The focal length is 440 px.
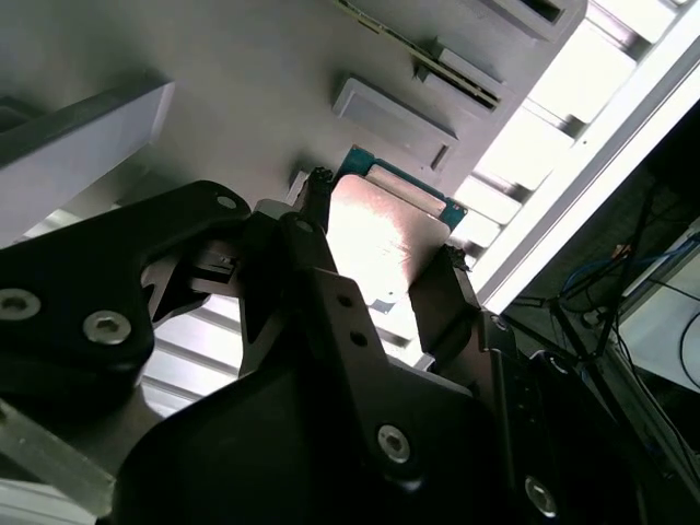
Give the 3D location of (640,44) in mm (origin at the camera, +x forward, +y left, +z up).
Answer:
(188, -128, 95)

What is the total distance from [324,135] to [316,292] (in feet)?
0.451

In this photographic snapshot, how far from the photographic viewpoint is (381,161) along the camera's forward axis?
0.446 feet

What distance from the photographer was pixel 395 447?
6.3 centimetres

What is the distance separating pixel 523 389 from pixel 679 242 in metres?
1.052

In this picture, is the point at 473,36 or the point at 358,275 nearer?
the point at 358,275

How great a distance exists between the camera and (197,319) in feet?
0.914

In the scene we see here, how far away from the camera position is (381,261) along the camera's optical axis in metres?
0.159

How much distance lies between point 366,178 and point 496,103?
7.6cm

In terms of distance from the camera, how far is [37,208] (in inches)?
5.05

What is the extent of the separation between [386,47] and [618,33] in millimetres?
101

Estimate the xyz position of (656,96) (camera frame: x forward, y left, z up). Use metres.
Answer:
(0.200, -0.144, 0.076)

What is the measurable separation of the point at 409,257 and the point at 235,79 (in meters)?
0.114

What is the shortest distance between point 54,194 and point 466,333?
13.3cm

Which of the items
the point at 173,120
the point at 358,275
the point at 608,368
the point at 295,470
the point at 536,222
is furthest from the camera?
the point at 608,368

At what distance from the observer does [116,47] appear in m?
0.187

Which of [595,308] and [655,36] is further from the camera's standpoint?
[595,308]

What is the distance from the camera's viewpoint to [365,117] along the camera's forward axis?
0.191m

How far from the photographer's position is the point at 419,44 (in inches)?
7.22

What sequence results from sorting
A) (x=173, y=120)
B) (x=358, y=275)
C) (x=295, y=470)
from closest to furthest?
(x=295, y=470)
(x=358, y=275)
(x=173, y=120)

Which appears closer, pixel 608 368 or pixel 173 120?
pixel 173 120

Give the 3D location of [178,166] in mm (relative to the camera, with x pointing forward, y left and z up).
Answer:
(216, 84, 47)

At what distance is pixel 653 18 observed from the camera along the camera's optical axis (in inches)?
7.19
